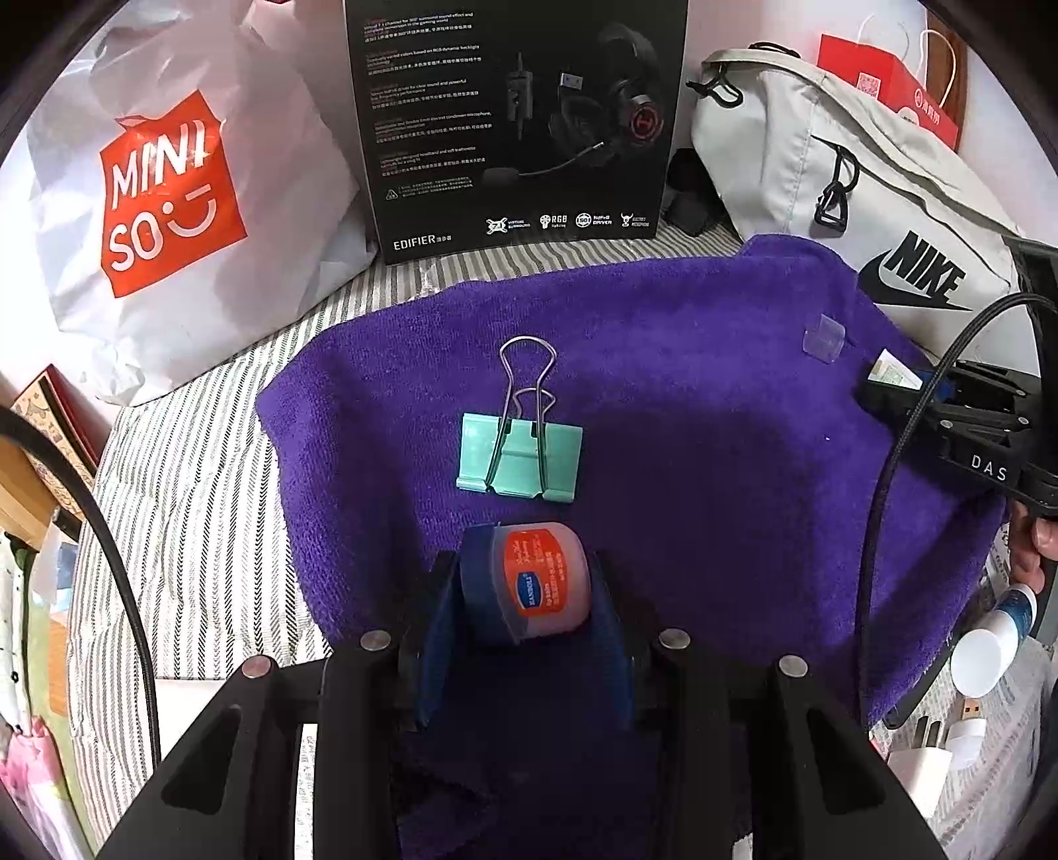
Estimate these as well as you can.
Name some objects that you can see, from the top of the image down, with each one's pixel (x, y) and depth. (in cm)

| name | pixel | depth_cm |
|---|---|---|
| mint green binder clip | [508, 454] | 13.7 |
| purple towel | [731, 463] | 14.9 |

